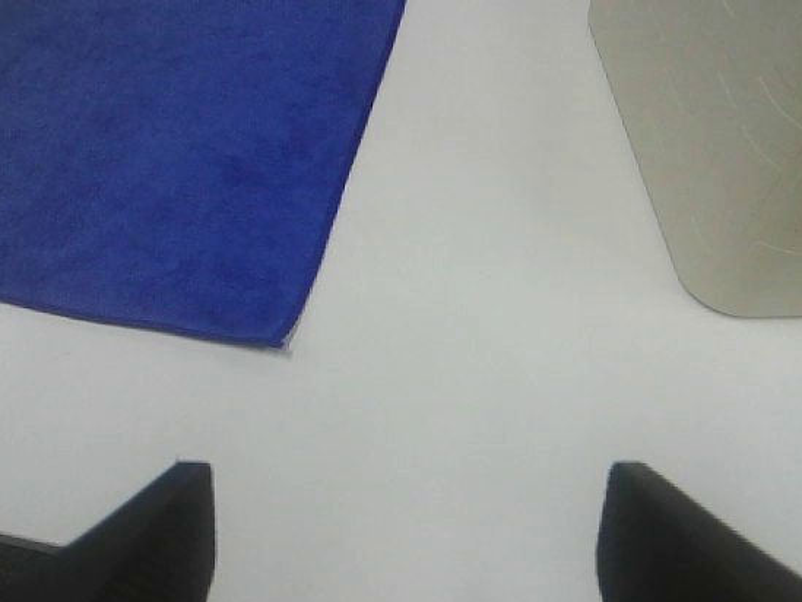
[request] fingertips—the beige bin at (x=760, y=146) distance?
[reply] 0.271 m.
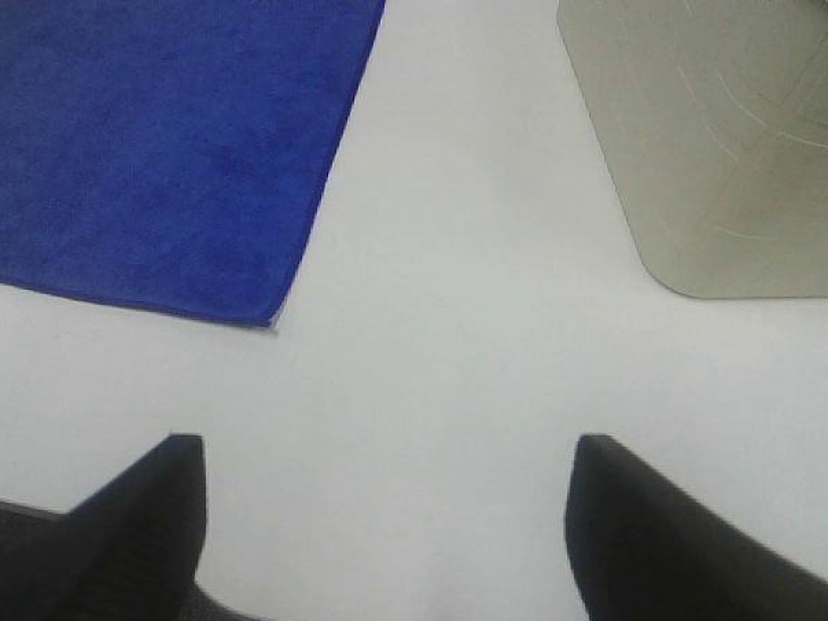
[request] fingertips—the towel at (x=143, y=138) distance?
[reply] 0.398 m.
